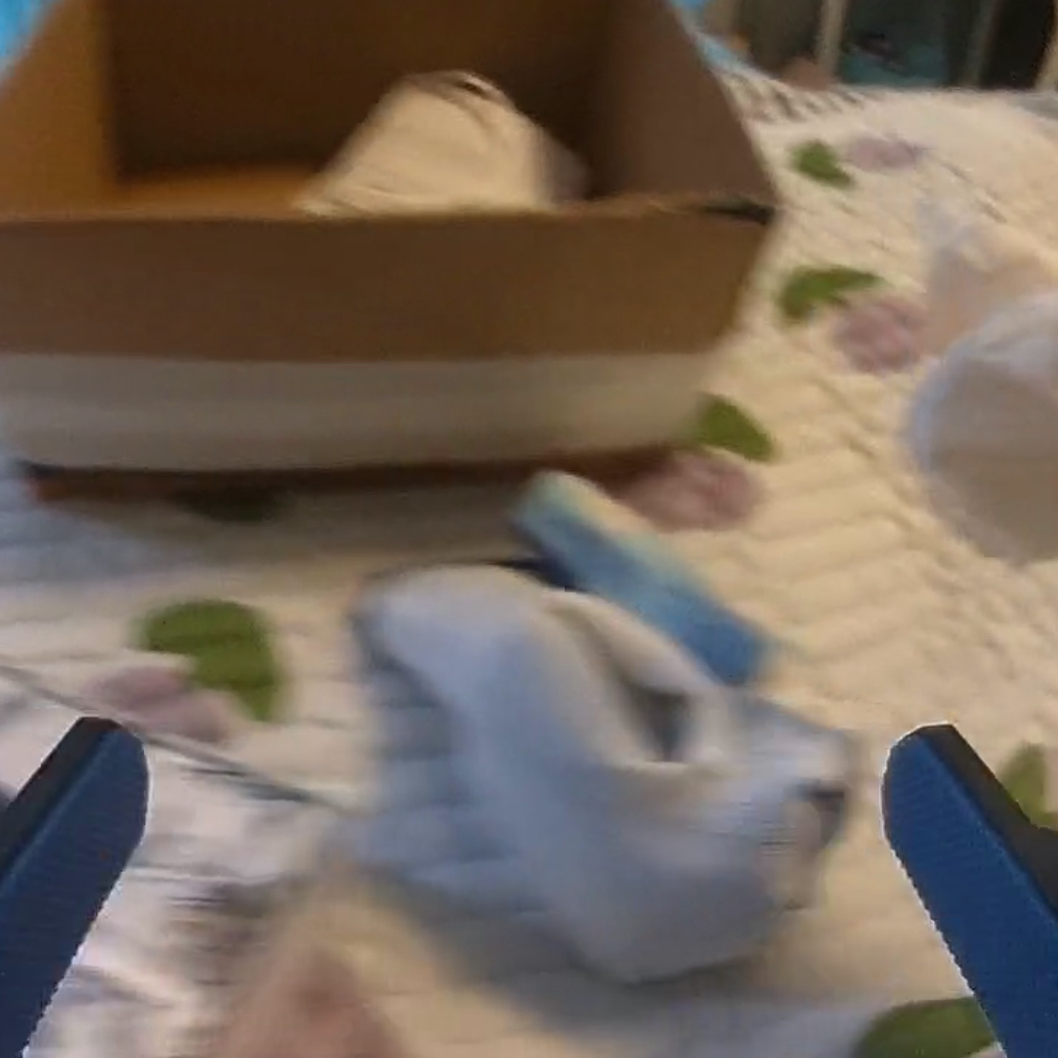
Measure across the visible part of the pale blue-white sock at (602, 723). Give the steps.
True size: about 5.3 cm
Edges: (522, 866), (654, 631)
Apparent size = sqrt((654 - 522)^2 + (866 - 631)^2) = 270 px
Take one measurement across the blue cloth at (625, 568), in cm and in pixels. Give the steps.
True size: about 7.4 cm
Edges: (520, 496), (769, 667)
Apparent size = sqrt((769 - 520)^2 + (667 - 496)^2) = 302 px
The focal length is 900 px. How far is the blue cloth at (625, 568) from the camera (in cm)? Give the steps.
Depth = focal length * true size / apparent size = 900 * 7.4 / 302 = 22.1 cm
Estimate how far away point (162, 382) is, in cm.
21.7
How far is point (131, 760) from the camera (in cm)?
10.2
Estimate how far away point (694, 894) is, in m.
0.149
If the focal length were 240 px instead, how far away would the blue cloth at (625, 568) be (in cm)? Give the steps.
Depth = focal length * true size / apparent size = 240 * 7.4 / 302 = 5.9 cm
